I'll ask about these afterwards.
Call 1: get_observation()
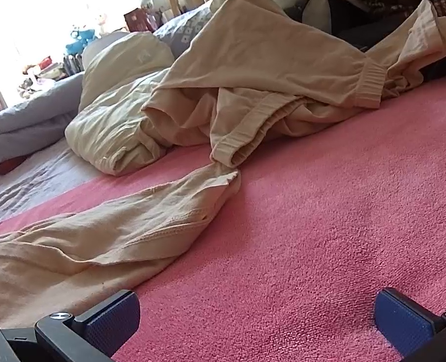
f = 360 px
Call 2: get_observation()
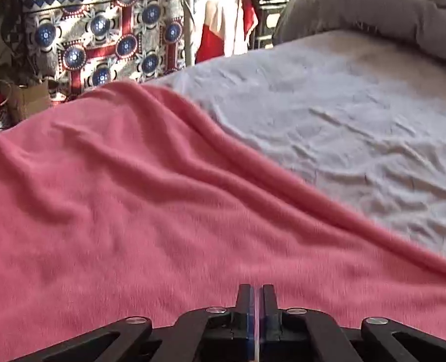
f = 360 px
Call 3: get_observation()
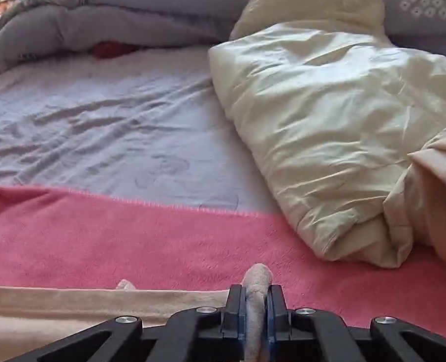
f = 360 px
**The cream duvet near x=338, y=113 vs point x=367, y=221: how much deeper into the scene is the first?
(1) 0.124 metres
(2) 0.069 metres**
2

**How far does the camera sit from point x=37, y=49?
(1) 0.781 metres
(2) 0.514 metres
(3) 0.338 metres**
1

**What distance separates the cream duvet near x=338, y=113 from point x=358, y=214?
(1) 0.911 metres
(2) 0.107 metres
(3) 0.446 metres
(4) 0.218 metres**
2

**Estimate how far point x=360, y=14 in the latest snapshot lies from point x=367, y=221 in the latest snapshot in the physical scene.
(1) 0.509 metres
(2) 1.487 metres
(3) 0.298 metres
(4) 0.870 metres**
1

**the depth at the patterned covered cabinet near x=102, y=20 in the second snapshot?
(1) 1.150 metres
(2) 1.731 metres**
1

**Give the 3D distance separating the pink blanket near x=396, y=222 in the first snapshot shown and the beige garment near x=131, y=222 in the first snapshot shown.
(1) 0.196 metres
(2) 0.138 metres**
1

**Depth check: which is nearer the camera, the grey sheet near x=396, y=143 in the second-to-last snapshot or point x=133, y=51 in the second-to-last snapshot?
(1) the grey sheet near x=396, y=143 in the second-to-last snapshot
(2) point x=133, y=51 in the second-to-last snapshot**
1

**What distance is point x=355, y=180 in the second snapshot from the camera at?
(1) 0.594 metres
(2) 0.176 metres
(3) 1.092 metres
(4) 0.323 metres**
4

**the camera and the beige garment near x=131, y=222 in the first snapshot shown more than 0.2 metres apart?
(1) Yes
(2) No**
1

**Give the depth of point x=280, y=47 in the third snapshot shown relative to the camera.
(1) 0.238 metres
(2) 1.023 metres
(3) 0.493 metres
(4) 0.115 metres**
3

